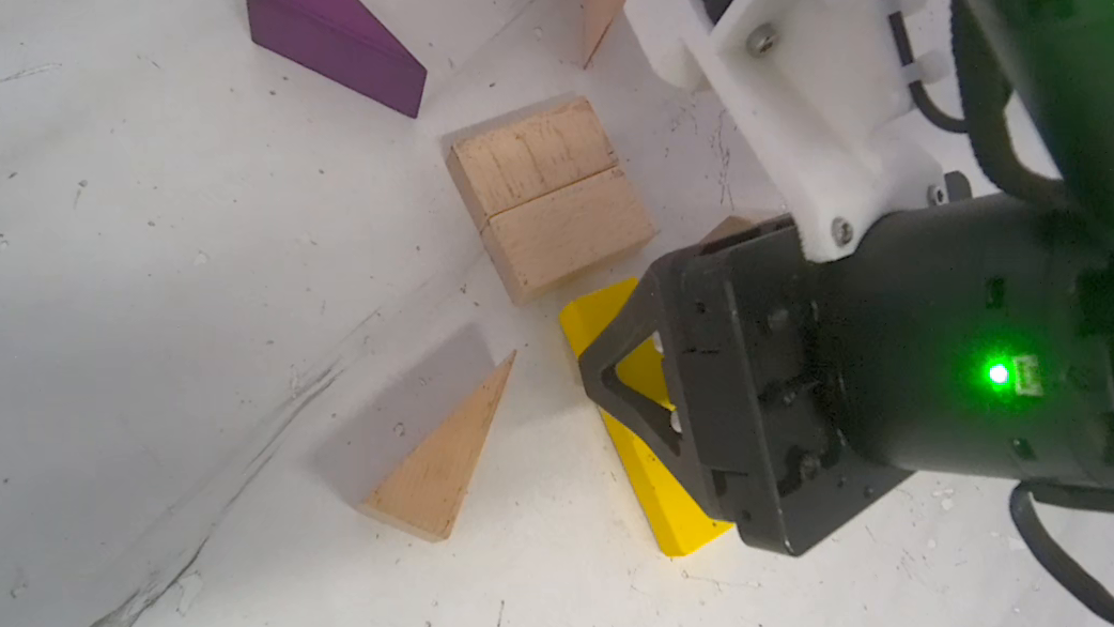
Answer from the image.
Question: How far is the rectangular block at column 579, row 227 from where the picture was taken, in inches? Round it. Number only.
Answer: 10

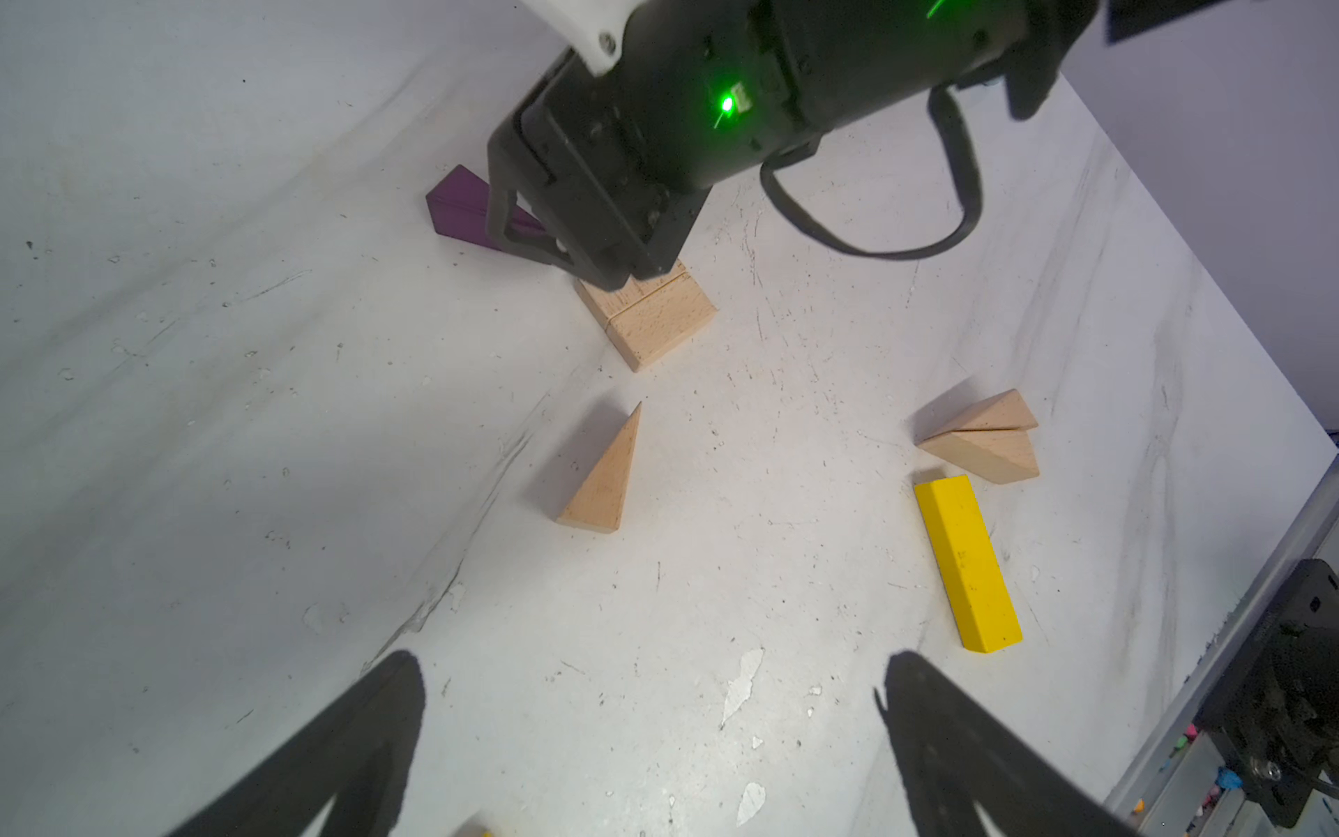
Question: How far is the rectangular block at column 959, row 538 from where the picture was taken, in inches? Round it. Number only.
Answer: 11

